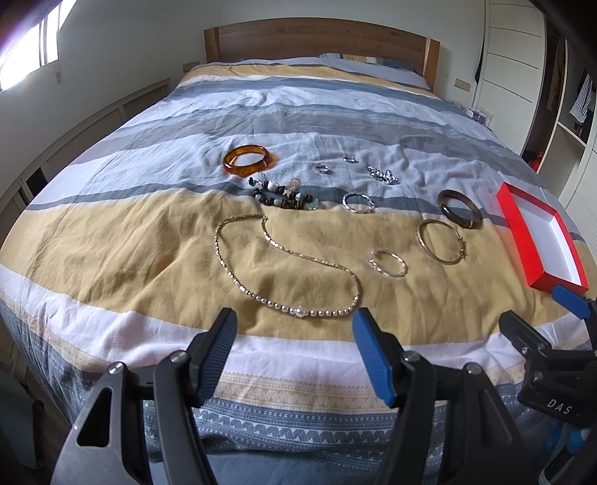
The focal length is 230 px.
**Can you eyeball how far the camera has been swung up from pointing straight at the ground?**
41°

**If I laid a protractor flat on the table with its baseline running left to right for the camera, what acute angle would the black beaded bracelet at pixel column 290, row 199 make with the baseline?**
28°

